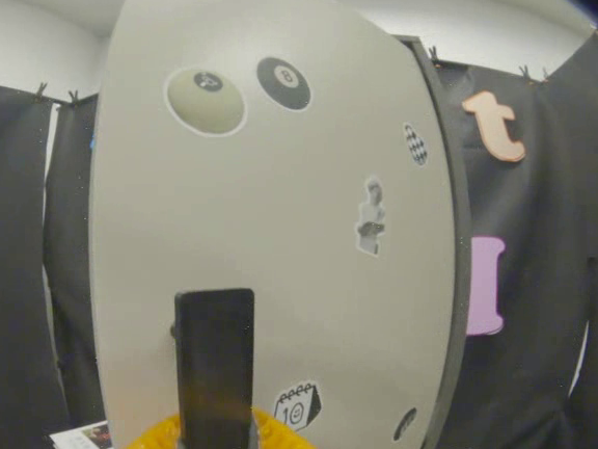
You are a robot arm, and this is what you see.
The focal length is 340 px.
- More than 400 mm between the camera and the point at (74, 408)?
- Yes
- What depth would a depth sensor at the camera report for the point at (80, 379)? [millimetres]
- Approx. 909 mm
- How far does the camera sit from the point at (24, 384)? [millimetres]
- Approx. 757 mm
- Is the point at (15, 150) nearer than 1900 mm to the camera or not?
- Yes
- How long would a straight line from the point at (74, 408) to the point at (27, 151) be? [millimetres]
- Approx. 1174 mm
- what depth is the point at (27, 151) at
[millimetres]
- Approx. 966 mm
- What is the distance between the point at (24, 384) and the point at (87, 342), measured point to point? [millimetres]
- Approx. 315 mm
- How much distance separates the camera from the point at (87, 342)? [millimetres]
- Approx. 931 mm
